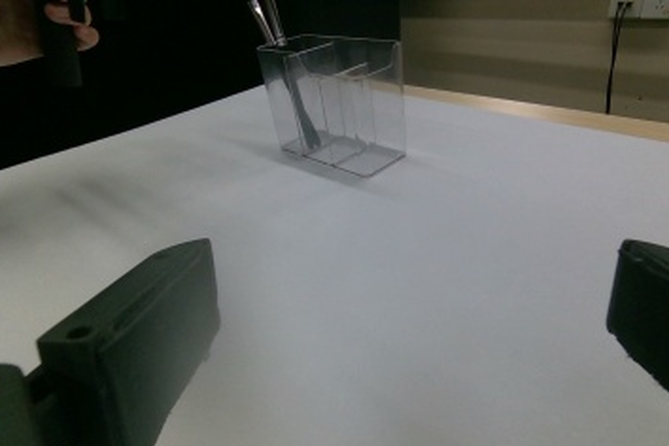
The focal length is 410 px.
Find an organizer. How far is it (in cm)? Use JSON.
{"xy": [333, 76], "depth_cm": 32.1}
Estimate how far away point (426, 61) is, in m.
1.636
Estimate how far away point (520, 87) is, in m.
1.471
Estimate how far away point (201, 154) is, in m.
0.439
